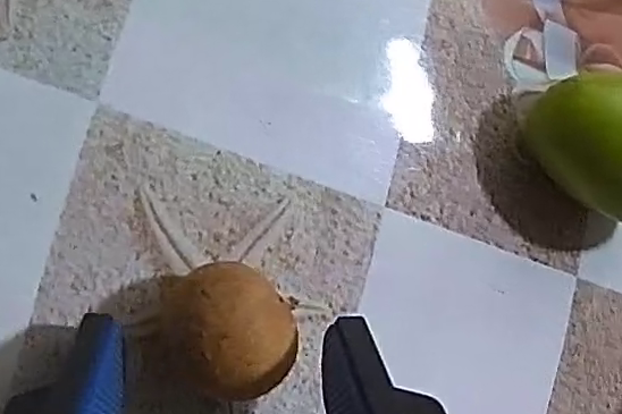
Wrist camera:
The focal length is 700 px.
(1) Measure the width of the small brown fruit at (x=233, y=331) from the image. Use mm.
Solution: Approximately 20 mm
